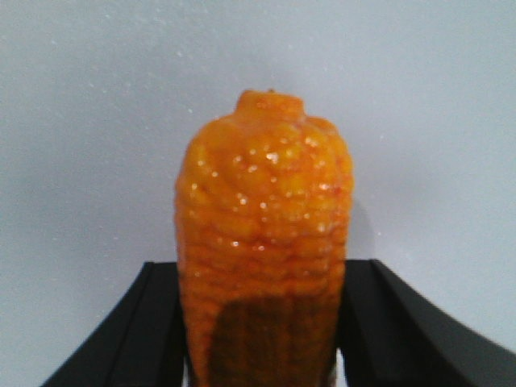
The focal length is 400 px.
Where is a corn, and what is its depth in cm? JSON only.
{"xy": [264, 185], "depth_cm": 8.1}
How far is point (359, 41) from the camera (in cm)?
13.9
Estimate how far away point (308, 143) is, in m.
0.084
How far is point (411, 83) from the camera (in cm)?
14.0
